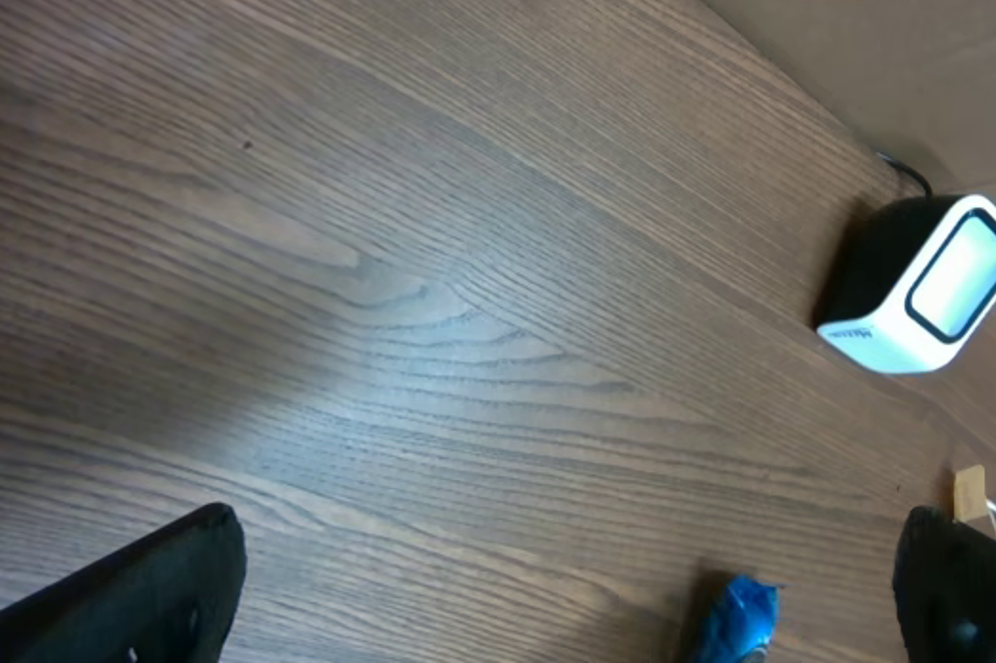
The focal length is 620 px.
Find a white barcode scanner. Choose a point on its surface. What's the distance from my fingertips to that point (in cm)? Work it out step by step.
Where the fingertips would meet: pixel (554, 541), depth ≈ 9.5 cm
White barcode scanner: pixel (932, 260), depth ≈ 41.2 cm
Forward = object depth - fingertip depth = 41.2 - 9.5 = 31.7 cm
Right of the fingertips ≈ 25.0 cm
Down from the fingertips ≈ -7.6 cm
Total distance = sqrt(forward^2 + right^2 + down^2) = sqrt(31.7^2 + 25.0^2 + (-7.6)^2) = 41.1 cm
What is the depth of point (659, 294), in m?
0.407
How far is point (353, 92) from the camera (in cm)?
31.8
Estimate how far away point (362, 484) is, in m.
0.326
